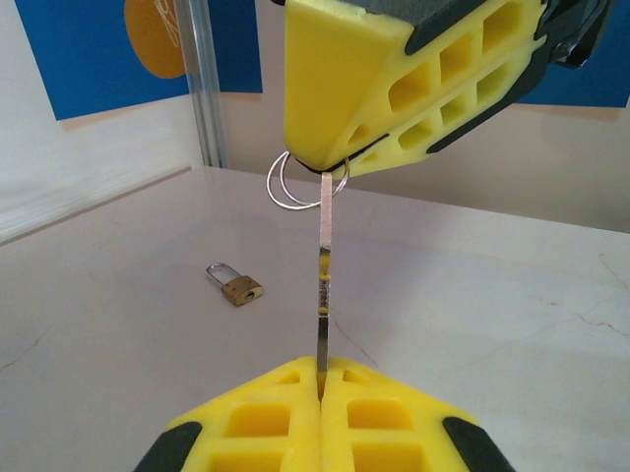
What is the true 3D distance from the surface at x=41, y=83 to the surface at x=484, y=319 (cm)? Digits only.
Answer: 59.3
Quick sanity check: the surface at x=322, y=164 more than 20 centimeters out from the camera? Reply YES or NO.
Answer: NO
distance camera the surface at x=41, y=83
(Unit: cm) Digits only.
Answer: 49.9
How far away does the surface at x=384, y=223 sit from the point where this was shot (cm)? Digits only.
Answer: 49.0
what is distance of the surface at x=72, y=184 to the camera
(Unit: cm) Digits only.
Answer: 55.6
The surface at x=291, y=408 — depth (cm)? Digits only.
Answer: 7.0
